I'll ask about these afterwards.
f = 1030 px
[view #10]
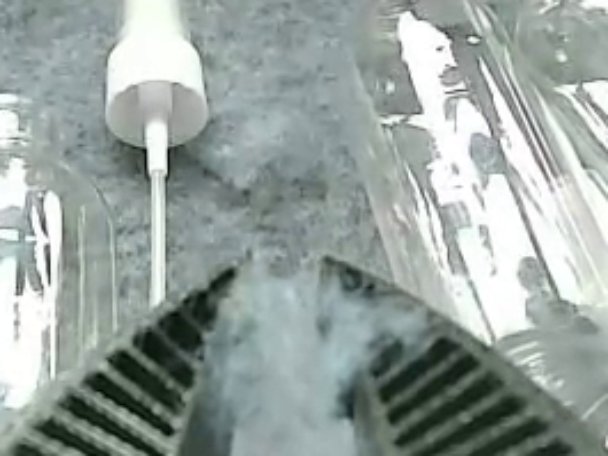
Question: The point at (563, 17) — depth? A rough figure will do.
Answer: about 11 in

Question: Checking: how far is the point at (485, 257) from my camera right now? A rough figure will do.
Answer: about 9 in

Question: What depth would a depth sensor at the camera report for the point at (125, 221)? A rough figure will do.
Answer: about 9 in

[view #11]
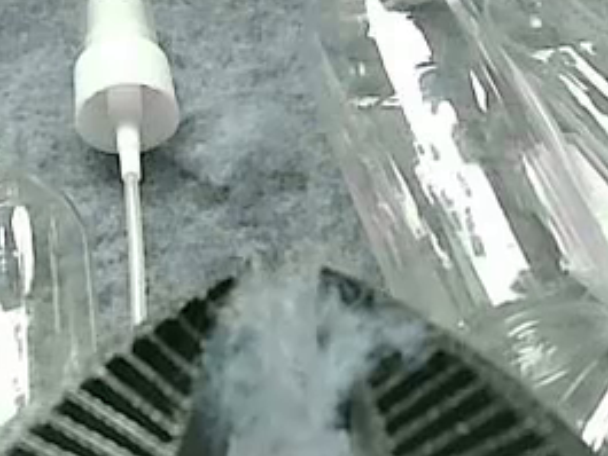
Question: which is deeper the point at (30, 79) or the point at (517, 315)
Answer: the point at (30, 79)

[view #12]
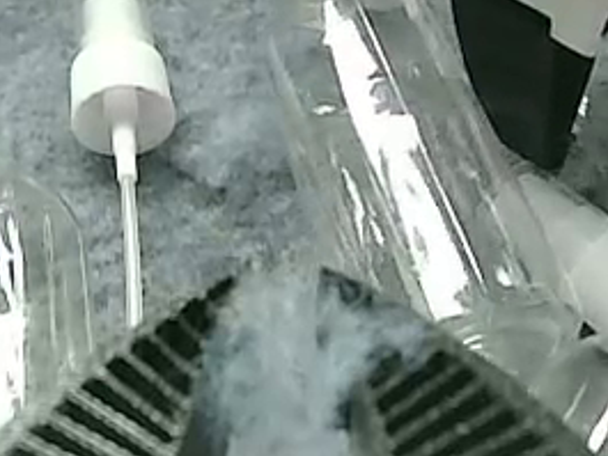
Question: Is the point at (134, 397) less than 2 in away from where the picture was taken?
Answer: nope

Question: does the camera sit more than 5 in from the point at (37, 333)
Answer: yep

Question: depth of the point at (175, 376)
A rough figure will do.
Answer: about 4 in

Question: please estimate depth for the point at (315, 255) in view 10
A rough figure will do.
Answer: about 9 in

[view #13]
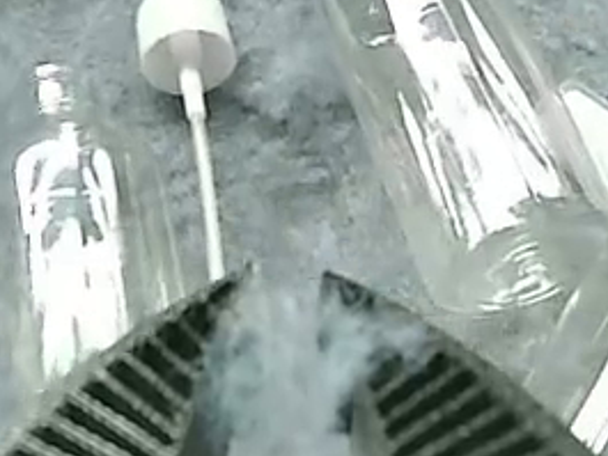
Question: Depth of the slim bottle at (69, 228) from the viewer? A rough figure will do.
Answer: about 9 in

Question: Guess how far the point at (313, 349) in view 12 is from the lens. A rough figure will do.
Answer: about 5 in

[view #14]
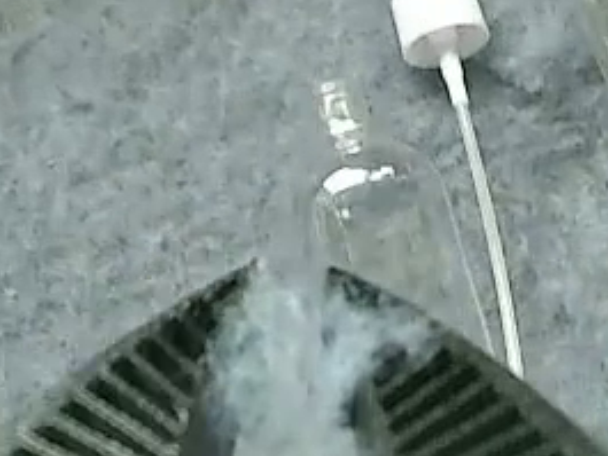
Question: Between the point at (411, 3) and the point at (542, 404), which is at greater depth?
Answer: the point at (411, 3)

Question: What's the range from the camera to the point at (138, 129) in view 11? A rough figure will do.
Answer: about 9 in

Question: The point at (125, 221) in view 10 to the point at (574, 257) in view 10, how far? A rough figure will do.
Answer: about 4 in

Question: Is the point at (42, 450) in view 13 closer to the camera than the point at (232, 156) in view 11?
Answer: yep

